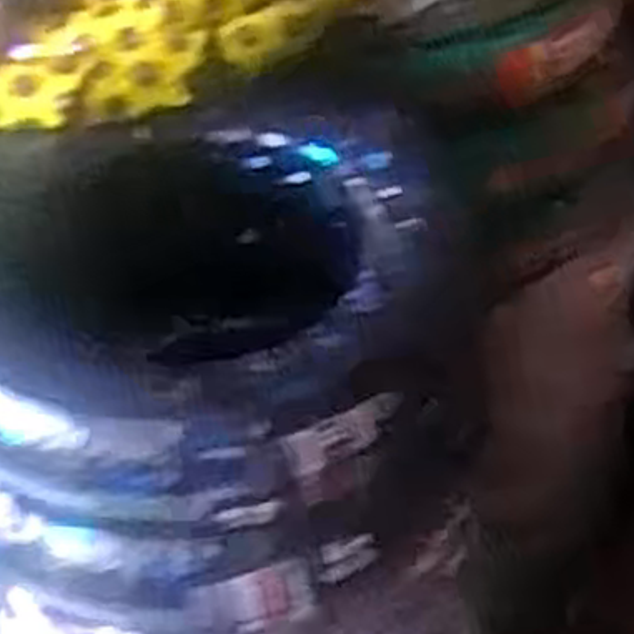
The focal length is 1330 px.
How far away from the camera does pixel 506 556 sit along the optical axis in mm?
1584

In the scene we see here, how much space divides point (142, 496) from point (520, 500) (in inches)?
31.99

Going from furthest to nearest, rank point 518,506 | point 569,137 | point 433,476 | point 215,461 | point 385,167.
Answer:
point 518,506 > point 569,137 > point 385,167 > point 433,476 > point 215,461

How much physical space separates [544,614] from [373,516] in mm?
851

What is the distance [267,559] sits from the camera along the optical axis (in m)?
0.84

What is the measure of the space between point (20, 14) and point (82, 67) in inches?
3.13

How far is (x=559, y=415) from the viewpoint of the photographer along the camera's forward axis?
145.1 centimetres

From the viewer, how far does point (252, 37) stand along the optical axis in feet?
3.31

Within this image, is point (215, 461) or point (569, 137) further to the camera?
point (569, 137)

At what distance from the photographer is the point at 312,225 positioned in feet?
3.38

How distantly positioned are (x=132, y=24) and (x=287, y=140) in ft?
0.49

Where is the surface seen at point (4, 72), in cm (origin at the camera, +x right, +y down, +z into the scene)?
(-23.7, -18.6, 101.7)

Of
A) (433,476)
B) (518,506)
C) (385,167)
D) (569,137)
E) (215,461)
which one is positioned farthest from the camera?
(518,506)

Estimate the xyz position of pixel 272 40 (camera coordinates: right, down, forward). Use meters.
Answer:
(-0.034, -0.211, 1.012)

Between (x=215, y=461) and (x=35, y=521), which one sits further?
(x=35, y=521)

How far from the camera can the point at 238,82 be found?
3.361 ft

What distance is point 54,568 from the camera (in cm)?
87.2

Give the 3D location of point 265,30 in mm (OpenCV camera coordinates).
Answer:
(-39, -218, 1008)

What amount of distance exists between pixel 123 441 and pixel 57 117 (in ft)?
1.09

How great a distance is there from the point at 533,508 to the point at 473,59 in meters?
0.60

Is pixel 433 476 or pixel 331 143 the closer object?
pixel 433 476

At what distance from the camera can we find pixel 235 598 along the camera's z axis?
858 millimetres

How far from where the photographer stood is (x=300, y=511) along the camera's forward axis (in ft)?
2.67
